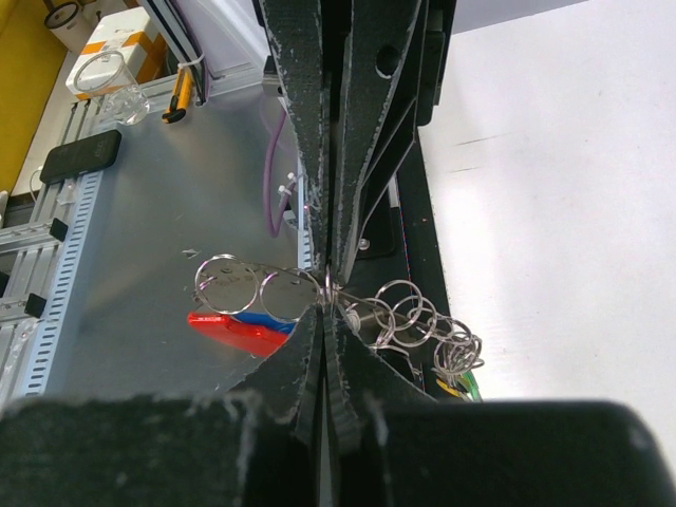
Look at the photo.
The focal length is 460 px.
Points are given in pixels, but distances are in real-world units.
- How far do you reckon point (x=477, y=289) is from point (x=14, y=361)? Answer in a sentence.
- I get 59.8 centimeters.
- How far back from point (x=381, y=143) is point (x=479, y=86) along the optical axis? Tell me briefly.
- by 42.8 centimeters
- Is the separation between point (x=39, y=268) and the camera under 46 centimeters?
- nope
- I'm wondering how far point (x=479, y=86) is from point (x=39, y=268). Tell me briefly.
- 67.4 centimeters or so.
- Please determine whether point (x=477, y=289) is closer to the camera than point (x=228, y=121).
- yep
- Tell me the distance between point (x=228, y=121) and point (x=656, y=421). Tell me briefly.
- roughly 64.0 centimeters
- Guess how far point (x=14, y=361) is from the lens. Answer in a sentence.
- That's 59.1 centimeters.
- Would you say point (x=656, y=421) sits under 24 centimeters away from the camera?
- nope
